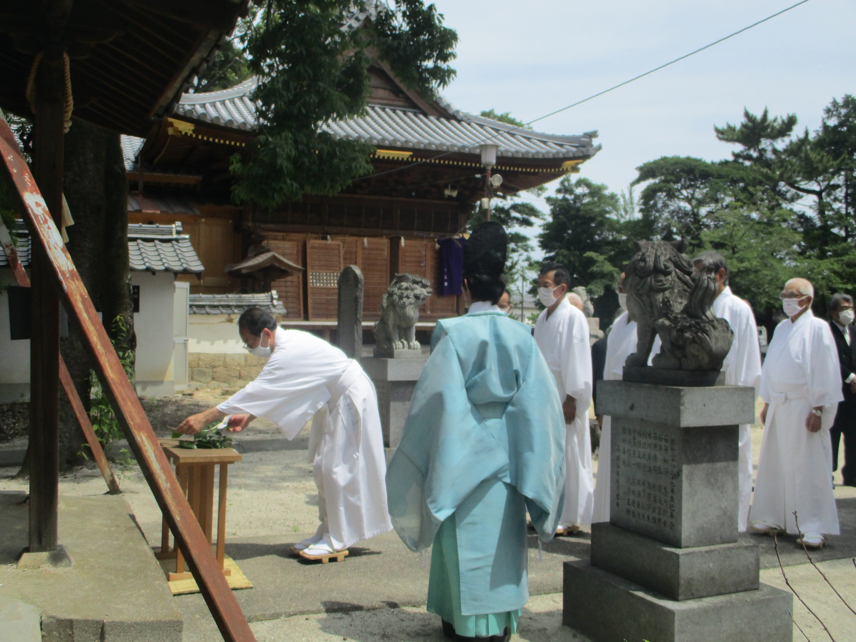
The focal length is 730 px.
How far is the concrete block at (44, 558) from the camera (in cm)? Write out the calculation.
Endpoints: (17, 565), (71, 561)
Physical size ≈ 21.9 cm
Apparent size = √((71 − 17)² + (565 − 561)²) = 54 px
Depth = focal length × physical size ÷ apparent size = 730 × 21.9 ÷ 54 = 296.1 cm
